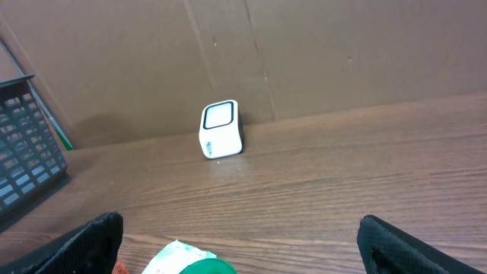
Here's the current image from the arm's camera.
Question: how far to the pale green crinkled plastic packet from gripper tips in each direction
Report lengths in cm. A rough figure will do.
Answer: 8 centimeters to the left, 18 centimeters down, 14 centimeters forward

